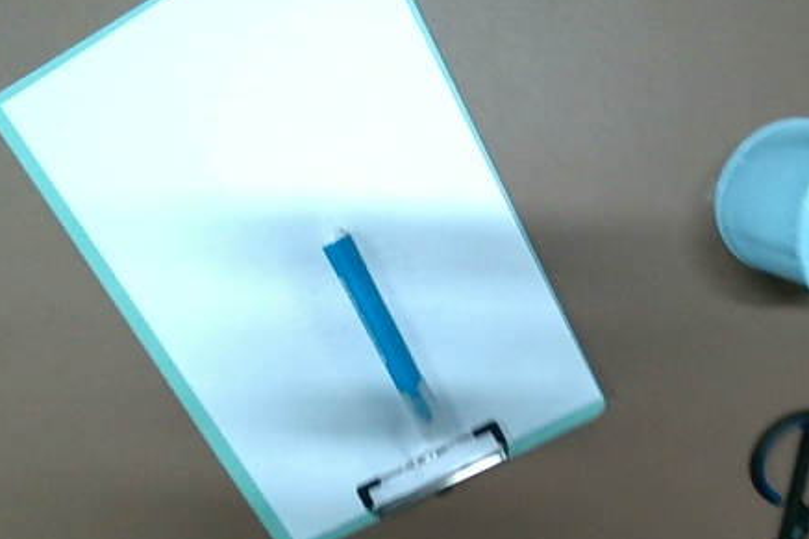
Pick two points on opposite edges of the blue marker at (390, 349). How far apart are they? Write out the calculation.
True span ≈ 11.8 cm
Endpoints: (335, 239), (426, 421)
Span in the image = sqrt((426 - 335)^2 + (421 - 239)^2) = 203 px
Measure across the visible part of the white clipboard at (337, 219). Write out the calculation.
True span ≈ 22.1 cm
Endpoints: (129, 323), (482, 147)
Span in the image = sqrt((482 - 129)^2 + (323 - 147)^2) = 394 px
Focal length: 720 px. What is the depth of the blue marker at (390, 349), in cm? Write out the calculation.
Depth = focal length * true span / span in the image = 720 * 11.8 / 203 = 41.9 cm
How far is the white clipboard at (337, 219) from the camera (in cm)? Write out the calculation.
Depth = focal length * true span / span in the image = 720 * 22.1 / 394 = 40.4 cm
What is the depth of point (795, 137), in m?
0.340
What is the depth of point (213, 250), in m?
0.396
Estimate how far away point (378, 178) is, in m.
0.386
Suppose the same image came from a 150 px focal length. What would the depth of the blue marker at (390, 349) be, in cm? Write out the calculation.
Depth = focal length * true span / span in the image = 150 * 11.8 / 203 = 8.7 cm
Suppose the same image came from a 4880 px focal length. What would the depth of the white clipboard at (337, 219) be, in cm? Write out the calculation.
Depth = focal length * true span / span in the image = 4880 * 22.1 / 394 = 273.7 cm
